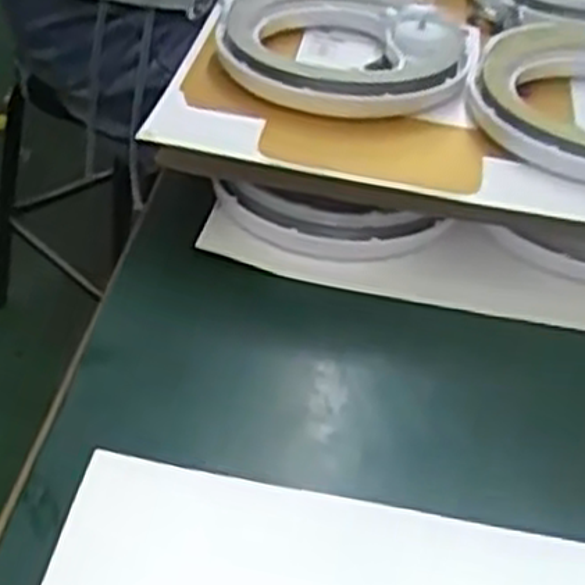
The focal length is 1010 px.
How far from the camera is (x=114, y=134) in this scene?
1.205 meters

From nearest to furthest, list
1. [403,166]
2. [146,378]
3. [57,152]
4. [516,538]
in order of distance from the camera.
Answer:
1. [516,538]
2. [146,378]
3. [403,166]
4. [57,152]

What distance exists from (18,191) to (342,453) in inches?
48.73

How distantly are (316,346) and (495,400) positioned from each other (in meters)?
0.083

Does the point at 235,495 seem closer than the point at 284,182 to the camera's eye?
Yes

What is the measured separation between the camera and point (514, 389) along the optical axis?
1.478ft

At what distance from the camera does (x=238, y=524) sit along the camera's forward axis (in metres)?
0.397

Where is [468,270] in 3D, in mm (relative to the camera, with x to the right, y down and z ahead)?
(85, -10, 501)

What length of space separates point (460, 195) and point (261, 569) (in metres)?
0.187

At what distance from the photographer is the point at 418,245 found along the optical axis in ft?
1.674

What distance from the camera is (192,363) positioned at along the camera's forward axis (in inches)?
17.44

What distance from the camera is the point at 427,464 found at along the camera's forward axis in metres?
0.407

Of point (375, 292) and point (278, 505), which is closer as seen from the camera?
point (278, 505)

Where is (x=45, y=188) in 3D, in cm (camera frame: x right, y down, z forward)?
(-37.5, -15.8, 152.0)

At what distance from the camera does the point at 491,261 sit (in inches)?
19.93

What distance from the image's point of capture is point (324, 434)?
16.30 inches

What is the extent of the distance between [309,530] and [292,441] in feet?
0.119

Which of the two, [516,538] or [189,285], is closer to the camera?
[516,538]

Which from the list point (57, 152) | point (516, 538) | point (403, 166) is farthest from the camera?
point (57, 152)

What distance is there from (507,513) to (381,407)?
2.87 inches

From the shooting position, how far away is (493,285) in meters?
0.495

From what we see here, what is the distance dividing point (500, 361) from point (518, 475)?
0.077 meters

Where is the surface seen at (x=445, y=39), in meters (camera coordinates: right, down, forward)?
(0.081, -0.135, 0.557)
